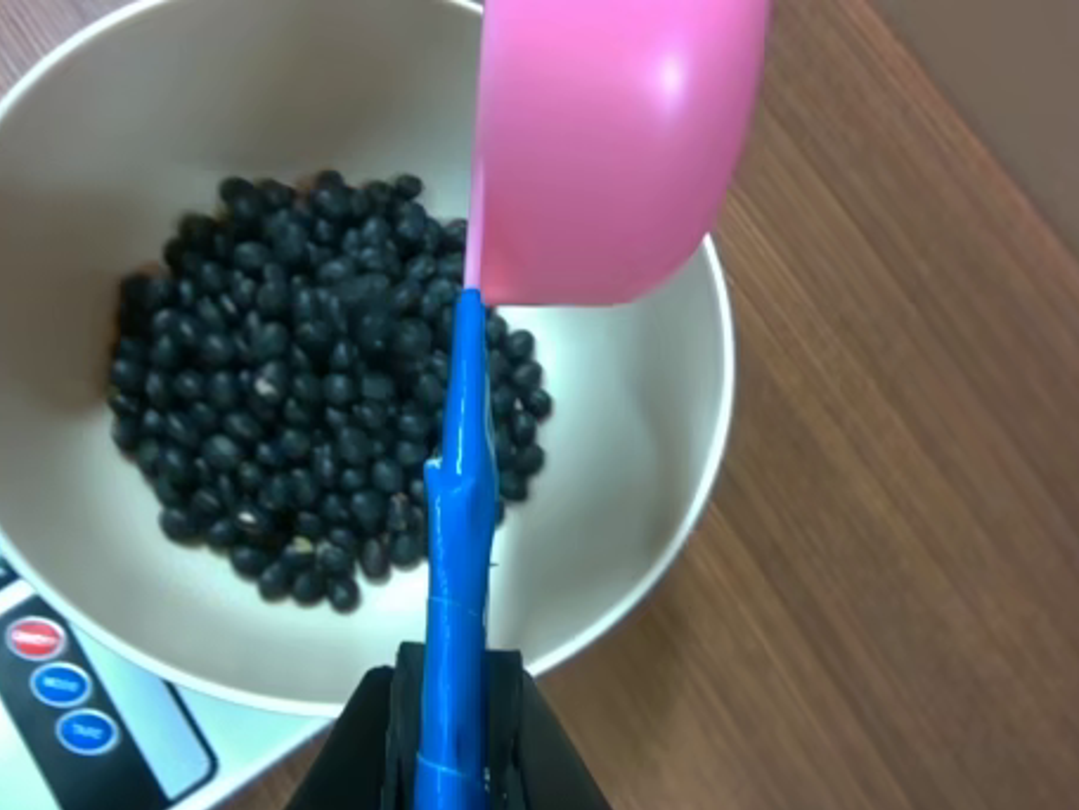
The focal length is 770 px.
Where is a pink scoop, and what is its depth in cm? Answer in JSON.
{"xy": [616, 91], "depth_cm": 10.7}
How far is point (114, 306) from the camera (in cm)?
20.3
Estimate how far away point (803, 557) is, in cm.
27.7
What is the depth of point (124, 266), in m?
0.20
